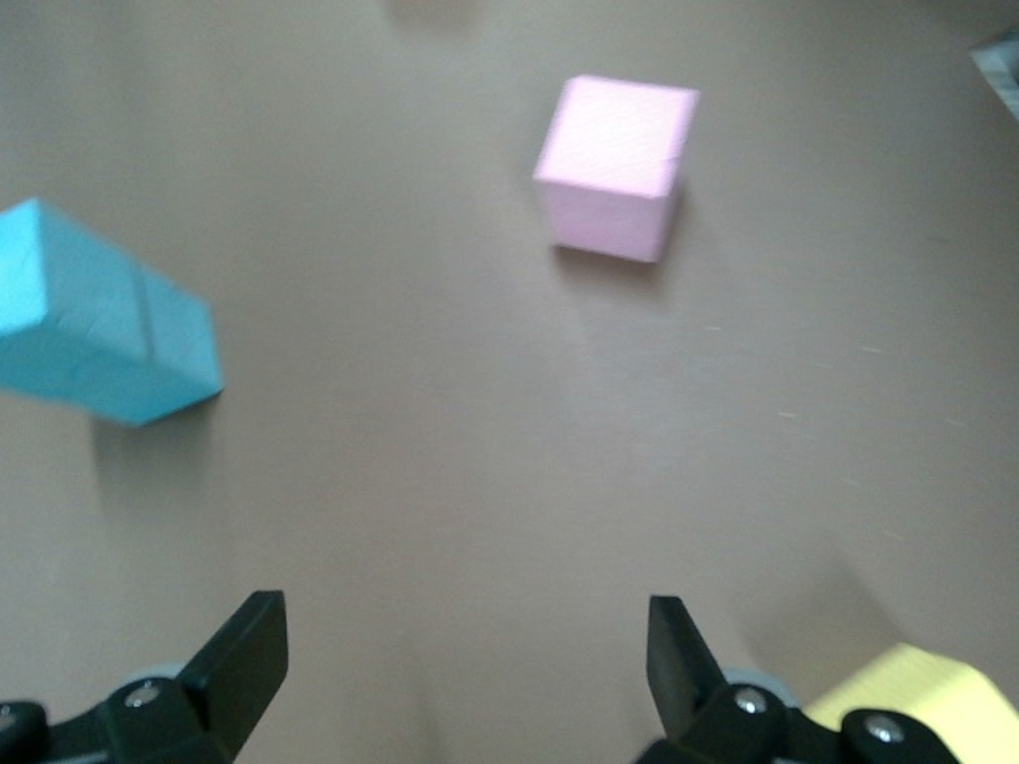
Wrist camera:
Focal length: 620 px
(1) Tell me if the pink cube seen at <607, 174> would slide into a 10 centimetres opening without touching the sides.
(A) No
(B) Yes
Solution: B
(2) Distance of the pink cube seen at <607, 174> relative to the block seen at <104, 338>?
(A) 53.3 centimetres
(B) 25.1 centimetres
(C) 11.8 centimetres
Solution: B
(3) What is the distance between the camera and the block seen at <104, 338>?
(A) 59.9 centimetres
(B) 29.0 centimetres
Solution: B
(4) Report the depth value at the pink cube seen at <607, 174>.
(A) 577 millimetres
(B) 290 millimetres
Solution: B
